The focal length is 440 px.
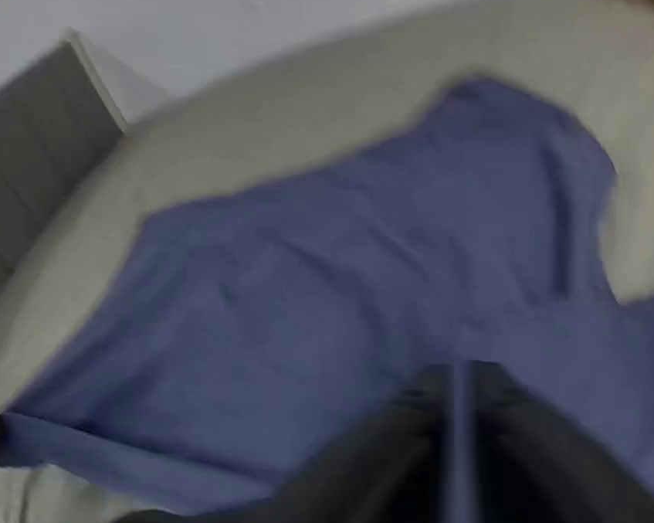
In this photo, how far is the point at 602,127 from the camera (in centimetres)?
40.3

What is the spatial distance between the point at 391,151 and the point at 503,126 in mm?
133

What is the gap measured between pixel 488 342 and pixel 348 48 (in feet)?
2.832

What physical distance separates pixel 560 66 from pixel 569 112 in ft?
0.565

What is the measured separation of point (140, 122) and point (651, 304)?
1430 mm

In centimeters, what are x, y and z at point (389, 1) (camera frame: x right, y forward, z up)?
(13.3, 100.0, 67.4)

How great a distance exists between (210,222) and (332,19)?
0.779 meters

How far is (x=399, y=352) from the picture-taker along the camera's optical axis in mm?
336

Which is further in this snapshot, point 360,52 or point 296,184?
point 360,52

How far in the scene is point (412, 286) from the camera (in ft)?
1.209

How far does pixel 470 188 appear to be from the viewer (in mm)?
397

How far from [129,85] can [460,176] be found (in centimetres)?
125.5

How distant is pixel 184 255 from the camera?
0.558 meters

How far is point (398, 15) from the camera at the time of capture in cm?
102.3

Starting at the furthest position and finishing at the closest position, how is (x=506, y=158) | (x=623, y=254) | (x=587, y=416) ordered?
(x=506, y=158), (x=623, y=254), (x=587, y=416)

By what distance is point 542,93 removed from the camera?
1.638ft

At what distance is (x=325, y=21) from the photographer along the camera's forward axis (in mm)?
1064

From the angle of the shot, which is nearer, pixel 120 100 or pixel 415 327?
pixel 415 327

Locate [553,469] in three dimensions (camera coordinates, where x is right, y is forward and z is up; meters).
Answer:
(0.035, 0.063, -0.037)

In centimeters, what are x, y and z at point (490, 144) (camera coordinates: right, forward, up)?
(16.9, 42.2, 12.1)

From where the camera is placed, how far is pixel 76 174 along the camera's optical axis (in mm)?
1159

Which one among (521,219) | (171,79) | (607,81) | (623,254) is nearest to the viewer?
(623,254)

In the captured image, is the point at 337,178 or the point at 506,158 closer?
the point at 506,158
